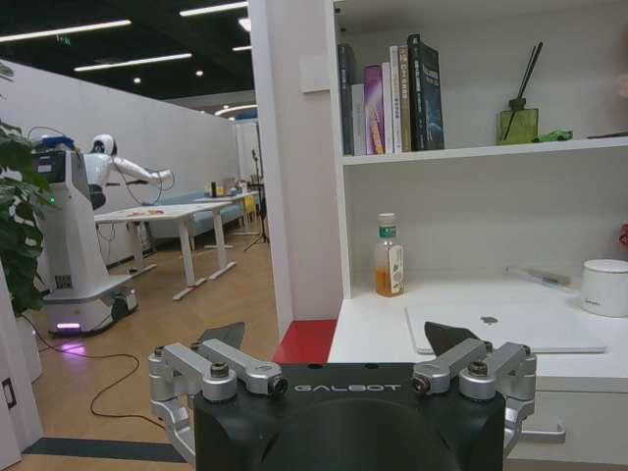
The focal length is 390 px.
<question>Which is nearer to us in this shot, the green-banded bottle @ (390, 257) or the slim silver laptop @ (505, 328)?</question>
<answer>The slim silver laptop</answer>
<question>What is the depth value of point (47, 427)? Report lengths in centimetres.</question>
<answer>176.4 centimetres</answer>
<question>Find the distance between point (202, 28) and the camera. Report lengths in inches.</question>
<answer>191.3 inches</answer>
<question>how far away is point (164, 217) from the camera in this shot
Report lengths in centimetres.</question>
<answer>336.0 centimetres</answer>
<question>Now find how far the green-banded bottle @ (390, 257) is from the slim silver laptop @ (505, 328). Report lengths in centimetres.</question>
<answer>29.6 centimetres</answer>
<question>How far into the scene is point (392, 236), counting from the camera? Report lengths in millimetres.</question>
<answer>925 millimetres</answer>
